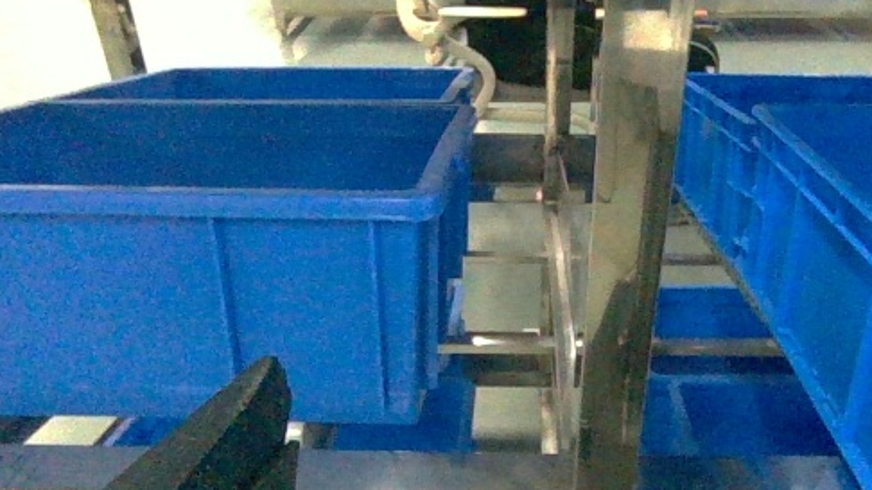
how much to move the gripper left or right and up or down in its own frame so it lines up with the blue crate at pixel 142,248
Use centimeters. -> Left: 25.5 centimeters / down: 17.9 centimeters.
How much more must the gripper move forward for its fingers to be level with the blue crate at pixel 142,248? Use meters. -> 0.316 meters.
